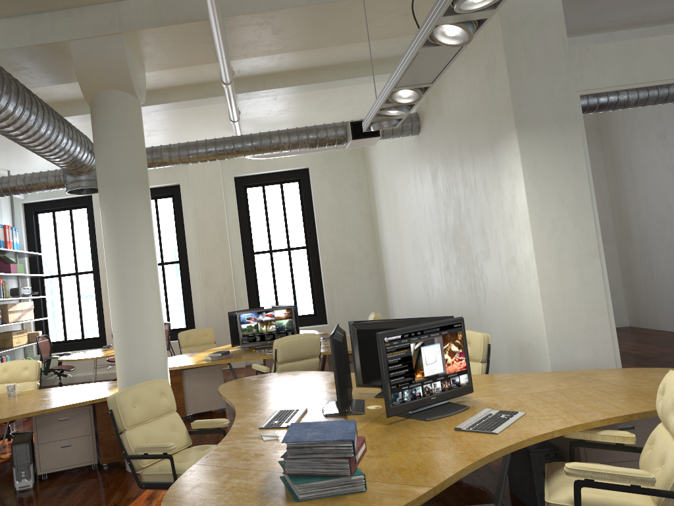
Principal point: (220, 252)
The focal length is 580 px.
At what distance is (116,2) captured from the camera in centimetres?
549

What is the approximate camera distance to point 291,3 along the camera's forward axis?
536cm

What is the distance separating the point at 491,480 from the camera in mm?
4386

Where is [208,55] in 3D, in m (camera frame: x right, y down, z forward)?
(-0.12, -2.11, 6.23)

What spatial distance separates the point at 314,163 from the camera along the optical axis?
12.2 m

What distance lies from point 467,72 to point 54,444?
5.64 metres

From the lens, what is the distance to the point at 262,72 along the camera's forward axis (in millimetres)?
7765

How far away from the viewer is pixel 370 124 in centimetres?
496

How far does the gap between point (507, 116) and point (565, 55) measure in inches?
26.8

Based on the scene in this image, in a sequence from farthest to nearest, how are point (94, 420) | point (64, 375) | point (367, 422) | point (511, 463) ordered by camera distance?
point (64, 375), point (94, 420), point (511, 463), point (367, 422)

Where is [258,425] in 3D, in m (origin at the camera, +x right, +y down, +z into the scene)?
(0.25, 1.13, 3.82)

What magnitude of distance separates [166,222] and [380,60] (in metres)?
12.1

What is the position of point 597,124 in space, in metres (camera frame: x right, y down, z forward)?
(7.61, -2.58, 11.79)

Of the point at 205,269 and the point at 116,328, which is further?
the point at 205,269

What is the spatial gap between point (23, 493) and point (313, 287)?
8.12 m

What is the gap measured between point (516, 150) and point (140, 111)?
3.56 meters

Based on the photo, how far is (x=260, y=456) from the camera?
315cm

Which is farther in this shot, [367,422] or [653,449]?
[367,422]

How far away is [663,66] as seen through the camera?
16.7 feet

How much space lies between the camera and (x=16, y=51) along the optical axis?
5633mm

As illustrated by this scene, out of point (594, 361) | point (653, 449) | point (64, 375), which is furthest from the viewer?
point (64, 375)

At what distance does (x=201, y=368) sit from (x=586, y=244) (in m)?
4.60

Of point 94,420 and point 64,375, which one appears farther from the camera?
point 64,375
